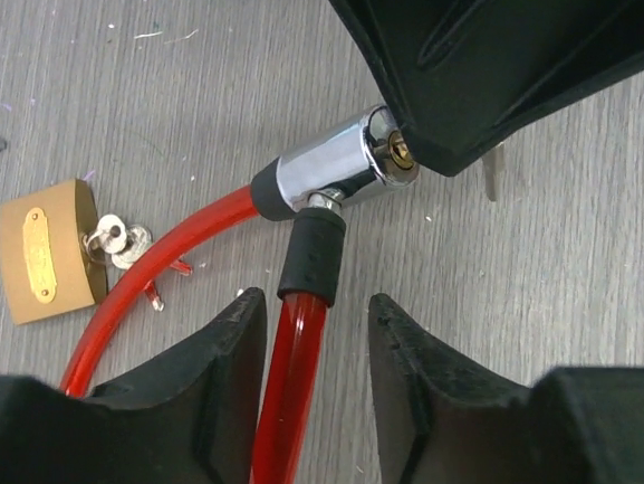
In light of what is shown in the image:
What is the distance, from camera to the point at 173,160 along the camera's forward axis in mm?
249

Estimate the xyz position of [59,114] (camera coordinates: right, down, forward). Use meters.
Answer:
(-0.147, -0.071, 0.269)

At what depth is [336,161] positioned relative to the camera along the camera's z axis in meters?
0.14

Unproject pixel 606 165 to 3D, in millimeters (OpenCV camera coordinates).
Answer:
(119, -32, 200)

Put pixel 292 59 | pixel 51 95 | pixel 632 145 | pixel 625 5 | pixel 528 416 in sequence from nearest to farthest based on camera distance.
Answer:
pixel 528 416
pixel 625 5
pixel 632 145
pixel 292 59
pixel 51 95

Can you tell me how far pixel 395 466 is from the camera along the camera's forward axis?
0.286 feet

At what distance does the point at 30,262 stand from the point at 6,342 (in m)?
0.06

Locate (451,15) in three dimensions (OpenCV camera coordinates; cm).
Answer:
(2.2, -3.8, 8.1)

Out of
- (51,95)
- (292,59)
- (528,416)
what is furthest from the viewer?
(51,95)

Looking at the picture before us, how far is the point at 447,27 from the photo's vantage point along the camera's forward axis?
0.08m

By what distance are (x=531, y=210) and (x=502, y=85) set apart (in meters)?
0.13

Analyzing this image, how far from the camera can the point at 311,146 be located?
0.478ft

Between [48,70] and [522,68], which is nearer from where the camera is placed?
[522,68]

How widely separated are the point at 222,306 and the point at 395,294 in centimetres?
8.4

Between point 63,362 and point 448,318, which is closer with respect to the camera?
point 448,318

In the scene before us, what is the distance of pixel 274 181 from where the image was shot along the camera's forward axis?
0.16 meters

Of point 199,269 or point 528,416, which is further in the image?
point 199,269

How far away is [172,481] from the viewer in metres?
0.06

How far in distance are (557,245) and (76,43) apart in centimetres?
27.2

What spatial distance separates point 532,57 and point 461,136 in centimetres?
2.5

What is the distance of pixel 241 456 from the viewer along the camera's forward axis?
3.91 inches

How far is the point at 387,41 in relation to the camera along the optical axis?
0.09 meters
